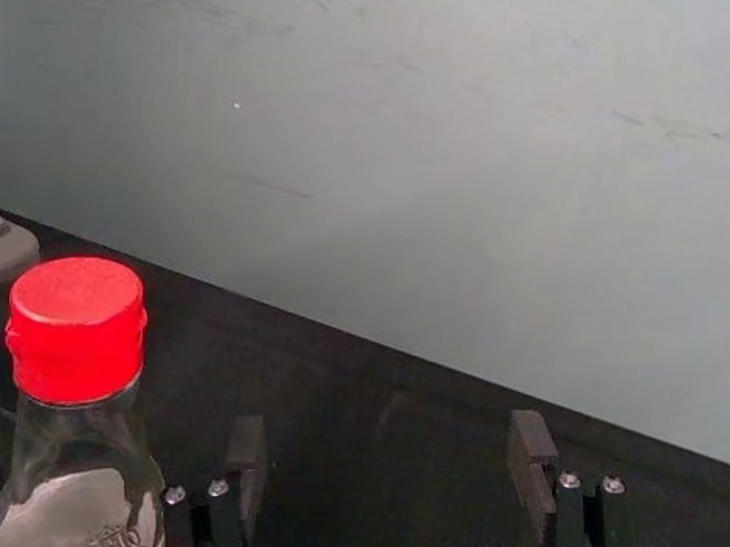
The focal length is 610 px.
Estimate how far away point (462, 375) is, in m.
0.41
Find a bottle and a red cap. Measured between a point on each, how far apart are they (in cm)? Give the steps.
Bottle: at (76, 516), depth ≈ 15.4 cm
Red cap: at (76, 324), depth ≈ 13.1 cm
Gap across the image ≈ 5.5 cm
Depth gap = 15.4 - 13.1 = 2.3 cm
Straight-line distance = sqrt(gap across the image^2 + depth gap^2) = sqrt(5.5^2 + 2.3^2) = 6.0 cm
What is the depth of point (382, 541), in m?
0.29
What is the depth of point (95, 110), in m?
0.80
